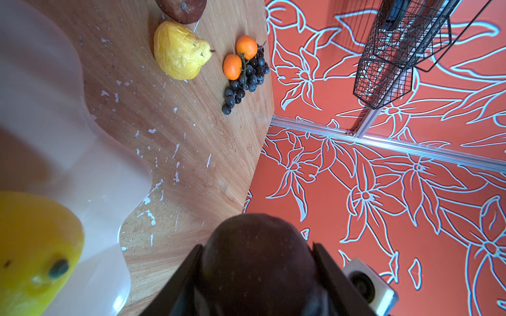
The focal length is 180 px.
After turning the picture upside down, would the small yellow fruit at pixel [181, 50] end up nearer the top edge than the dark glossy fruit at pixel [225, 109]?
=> no
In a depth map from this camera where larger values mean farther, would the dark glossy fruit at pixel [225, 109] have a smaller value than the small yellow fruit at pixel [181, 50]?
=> no
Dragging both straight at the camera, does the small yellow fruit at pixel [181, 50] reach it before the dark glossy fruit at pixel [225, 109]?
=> yes
